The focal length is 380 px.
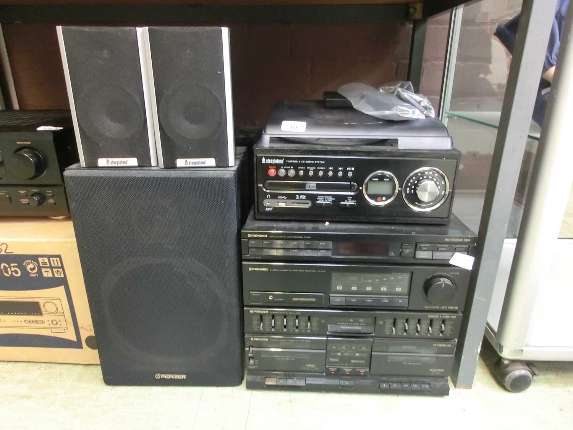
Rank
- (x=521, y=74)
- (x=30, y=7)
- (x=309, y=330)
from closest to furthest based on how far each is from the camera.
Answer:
(x=521, y=74), (x=309, y=330), (x=30, y=7)

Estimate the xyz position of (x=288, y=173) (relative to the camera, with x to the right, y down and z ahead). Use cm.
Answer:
(0, -7, 66)

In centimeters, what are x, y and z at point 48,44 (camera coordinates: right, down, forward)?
(-67, -48, 109)

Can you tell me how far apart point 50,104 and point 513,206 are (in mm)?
1284

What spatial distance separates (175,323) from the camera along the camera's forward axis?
2.29 ft

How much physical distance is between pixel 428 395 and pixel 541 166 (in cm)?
47

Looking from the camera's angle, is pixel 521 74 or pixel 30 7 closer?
pixel 521 74

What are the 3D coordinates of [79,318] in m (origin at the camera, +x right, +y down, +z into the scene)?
(-0.42, 0.21, 0.78)

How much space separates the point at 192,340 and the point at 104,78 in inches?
18.4

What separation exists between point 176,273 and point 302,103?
18.0 inches

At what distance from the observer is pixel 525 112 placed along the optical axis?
23.1 inches

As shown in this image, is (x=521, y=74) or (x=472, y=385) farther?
(x=472, y=385)

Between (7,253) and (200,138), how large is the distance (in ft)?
1.49

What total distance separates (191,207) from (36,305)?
0.42 meters

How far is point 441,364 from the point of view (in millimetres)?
728

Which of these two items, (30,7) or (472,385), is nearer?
(472,385)

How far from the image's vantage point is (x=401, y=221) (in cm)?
69

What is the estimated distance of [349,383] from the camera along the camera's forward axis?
29.4 inches

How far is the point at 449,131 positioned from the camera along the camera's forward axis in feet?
3.34

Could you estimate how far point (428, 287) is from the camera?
67 centimetres

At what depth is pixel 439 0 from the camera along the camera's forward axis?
0.87 m

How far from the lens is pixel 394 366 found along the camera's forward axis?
73 centimetres

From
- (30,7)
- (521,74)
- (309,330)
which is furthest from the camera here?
(30,7)
